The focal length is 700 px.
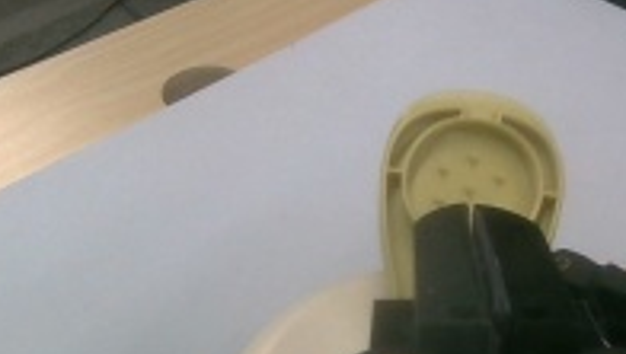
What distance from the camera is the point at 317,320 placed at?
0.122 meters

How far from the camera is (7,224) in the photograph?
0.996ft

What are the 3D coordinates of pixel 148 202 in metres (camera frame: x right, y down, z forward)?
(-0.070, 0.012, 0.315)

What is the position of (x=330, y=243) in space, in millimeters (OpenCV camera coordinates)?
(8, 29, 298)

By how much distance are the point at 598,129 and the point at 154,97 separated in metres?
0.246

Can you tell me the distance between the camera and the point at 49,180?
1.060ft

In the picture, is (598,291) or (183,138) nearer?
(598,291)

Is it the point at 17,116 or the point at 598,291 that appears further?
the point at 17,116

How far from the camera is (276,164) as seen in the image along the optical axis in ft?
1.100

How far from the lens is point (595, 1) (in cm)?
46.3

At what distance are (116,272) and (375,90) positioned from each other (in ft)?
0.555

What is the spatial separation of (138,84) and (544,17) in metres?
0.256

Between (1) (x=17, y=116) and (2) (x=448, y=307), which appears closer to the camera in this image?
(2) (x=448, y=307)

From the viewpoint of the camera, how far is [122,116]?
15.51 inches

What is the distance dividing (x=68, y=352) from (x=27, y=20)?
1529 millimetres

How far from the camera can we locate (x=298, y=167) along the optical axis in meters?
0.333

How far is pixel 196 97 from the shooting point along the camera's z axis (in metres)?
0.370

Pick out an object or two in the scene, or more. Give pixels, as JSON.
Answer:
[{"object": "pale yellow round cap", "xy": [477, 157]}]
